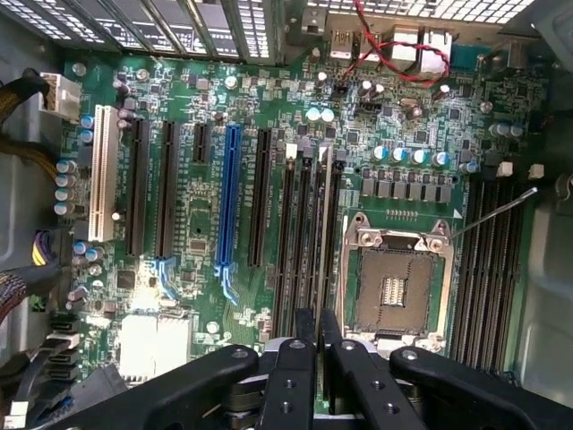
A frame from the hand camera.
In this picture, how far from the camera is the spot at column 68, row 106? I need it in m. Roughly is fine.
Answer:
Approximately 0.22 m.
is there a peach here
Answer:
no
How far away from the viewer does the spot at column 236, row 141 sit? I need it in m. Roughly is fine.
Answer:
Maybe 0.22 m.
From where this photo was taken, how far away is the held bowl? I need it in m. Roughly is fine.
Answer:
I'd need a view that shows the held bowl, and this one doesn't.
